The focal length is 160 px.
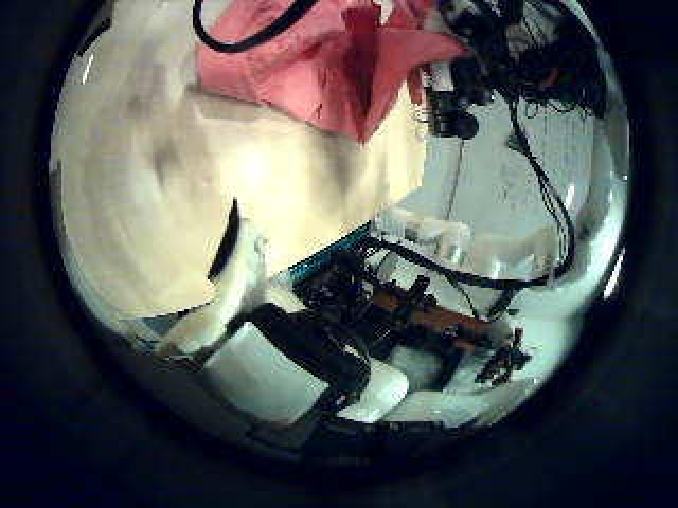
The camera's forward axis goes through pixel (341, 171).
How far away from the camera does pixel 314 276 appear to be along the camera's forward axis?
390 mm

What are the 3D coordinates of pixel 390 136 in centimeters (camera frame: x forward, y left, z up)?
(44.6, -14.2, 10.1)

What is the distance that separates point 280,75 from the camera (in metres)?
0.176

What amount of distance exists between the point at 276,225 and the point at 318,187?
9.7cm

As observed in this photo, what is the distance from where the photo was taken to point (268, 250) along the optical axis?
229 mm

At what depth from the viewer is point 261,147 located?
19.6 cm

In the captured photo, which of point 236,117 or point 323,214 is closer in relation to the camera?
point 236,117

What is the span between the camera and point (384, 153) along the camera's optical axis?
17.14 inches

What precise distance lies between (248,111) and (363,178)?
282 mm

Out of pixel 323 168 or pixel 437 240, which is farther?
pixel 437 240

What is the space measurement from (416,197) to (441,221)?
2.886 ft

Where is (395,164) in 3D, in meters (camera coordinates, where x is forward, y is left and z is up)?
(0.497, -0.171, 0.024)

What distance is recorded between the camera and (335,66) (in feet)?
0.773

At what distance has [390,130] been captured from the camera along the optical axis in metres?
0.439

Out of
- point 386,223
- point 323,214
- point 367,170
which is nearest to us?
point 323,214

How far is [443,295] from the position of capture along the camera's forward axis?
1130 millimetres

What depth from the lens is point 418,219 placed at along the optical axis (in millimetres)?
474

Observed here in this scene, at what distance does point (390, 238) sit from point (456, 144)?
3.181 feet

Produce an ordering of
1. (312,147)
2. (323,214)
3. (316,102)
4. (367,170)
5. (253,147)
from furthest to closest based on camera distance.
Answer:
(367,170) → (323,214) → (312,147) → (316,102) → (253,147)

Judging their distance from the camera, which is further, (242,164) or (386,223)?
(386,223)

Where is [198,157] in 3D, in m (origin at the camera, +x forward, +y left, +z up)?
(0.140, 0.161, 0.015)

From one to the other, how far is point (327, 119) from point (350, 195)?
0.592ft

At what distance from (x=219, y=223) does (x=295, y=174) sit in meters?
0.130
